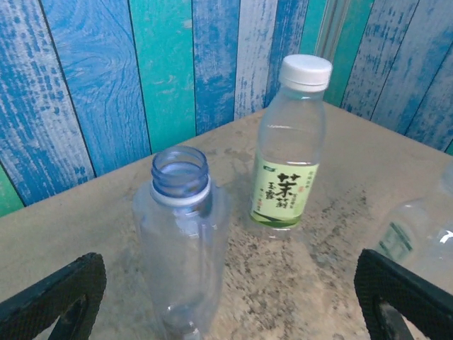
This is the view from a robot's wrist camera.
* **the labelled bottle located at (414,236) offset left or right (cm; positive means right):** 15
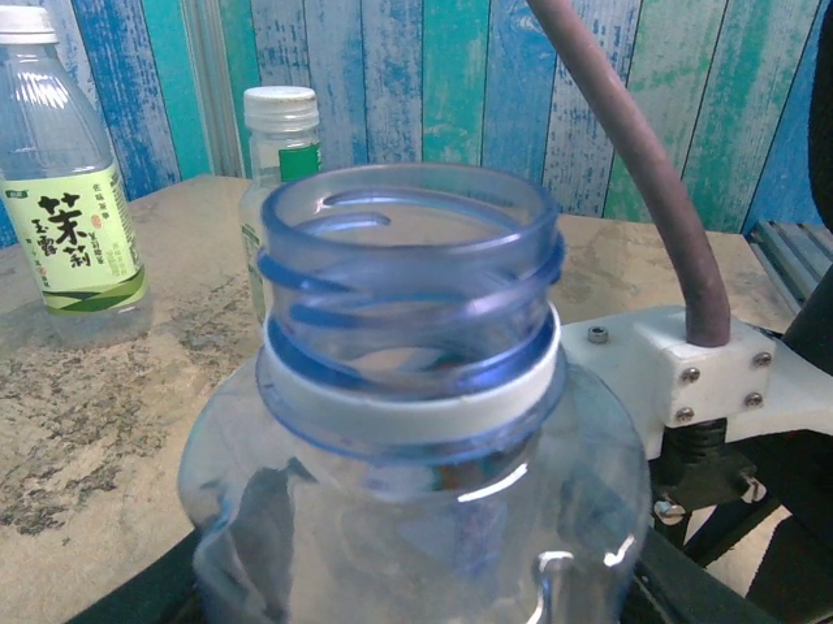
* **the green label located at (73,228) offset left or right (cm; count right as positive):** -21
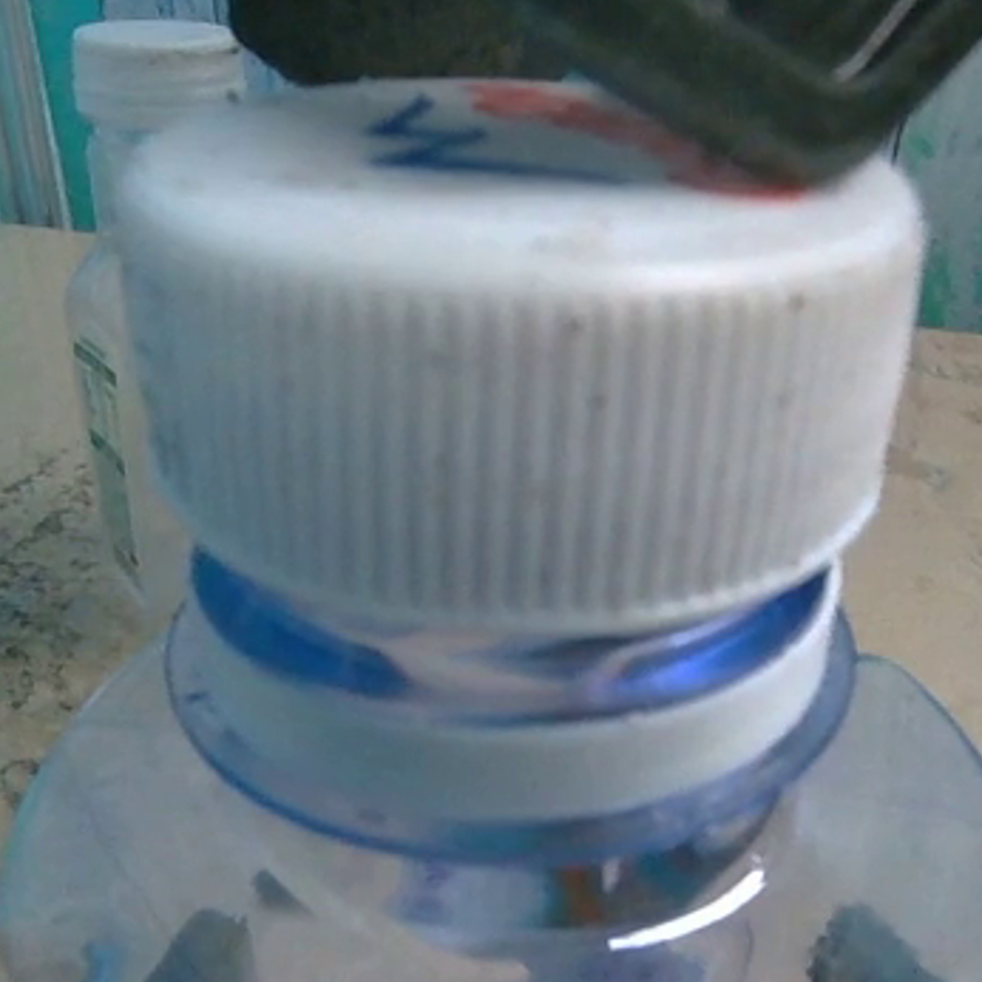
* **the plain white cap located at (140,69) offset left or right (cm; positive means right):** -9
